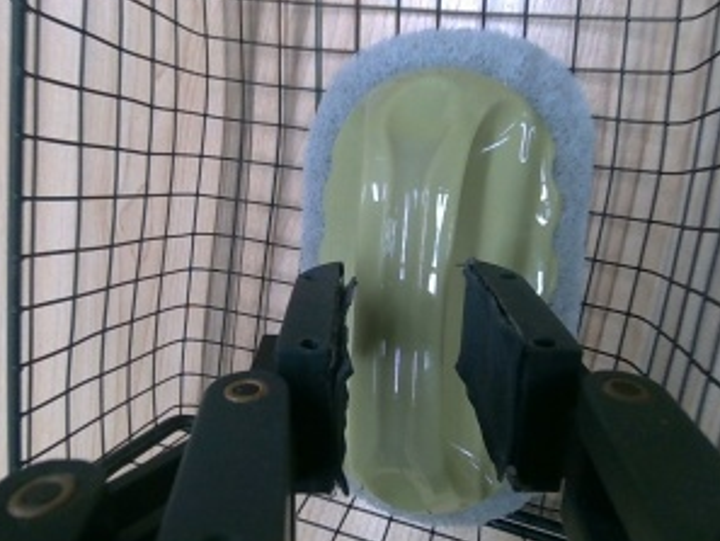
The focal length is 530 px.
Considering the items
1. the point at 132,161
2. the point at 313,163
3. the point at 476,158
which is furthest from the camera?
the point at 132,161

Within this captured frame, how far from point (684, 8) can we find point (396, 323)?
0.114m

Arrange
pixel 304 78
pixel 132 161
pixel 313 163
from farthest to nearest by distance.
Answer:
pixel 132 161, pixel 304 78, pixel 313 163

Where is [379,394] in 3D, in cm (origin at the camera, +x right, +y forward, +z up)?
(0.4, 11.7, -2.7)

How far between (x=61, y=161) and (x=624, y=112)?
0.648 feet

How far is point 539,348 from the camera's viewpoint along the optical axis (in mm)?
76

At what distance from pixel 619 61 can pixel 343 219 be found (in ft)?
0.294

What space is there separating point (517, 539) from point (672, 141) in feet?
0.432

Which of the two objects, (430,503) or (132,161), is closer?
(430,503)

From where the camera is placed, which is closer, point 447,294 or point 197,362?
point 447,294

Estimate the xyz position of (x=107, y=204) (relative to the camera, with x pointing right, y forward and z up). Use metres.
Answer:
(-0.095, 0.197, 0.025)

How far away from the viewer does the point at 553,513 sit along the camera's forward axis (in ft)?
0.536

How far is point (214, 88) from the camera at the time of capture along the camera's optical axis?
17.8 centimetres

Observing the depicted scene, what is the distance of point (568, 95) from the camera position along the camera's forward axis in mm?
112

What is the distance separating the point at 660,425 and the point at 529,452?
2.0 cm

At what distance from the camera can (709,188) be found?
0.470 ft

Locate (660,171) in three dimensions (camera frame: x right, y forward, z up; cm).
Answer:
(8.1, 14.4, 2.7)

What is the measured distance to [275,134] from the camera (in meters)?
0.174

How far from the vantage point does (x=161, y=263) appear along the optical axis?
19.2cm

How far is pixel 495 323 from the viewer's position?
87mm

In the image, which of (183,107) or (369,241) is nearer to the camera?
(369,241)

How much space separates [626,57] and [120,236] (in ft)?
0.579

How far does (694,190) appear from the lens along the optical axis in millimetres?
144
